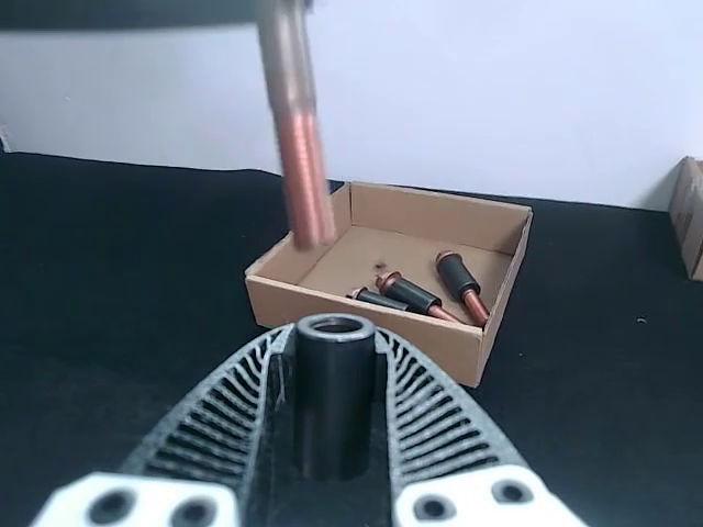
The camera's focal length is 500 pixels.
**How much farther than the black sleeve at column 333, row 411 is the spot at pixel column 504, row 415 from the camera? Roughly is fine.**
15 cm

**Distance of the spot at pixel column 677, row 282 from the lens? Roughly is fine.**
36 cm

**The spot at pixel column 522, row 38 is it farther from camera than the spot at pixel column 292, row 501? Reply YES or NO.**
YES

**Tell me whether the spot at pixel column 22, row 179 is closer to the camera than the spot at pixel column 393, row 90. Reply YES or NO.**
NO

**For this image, determine the depth of the spot at pixel column 372, row 334. Roughly is fine.**
12 cm

**Not the pixel distance, the real one: how far is the spot at pixel column 677, row 282 from the black sleeve at column 333, row 411? Roughly is fine.**
34 cm

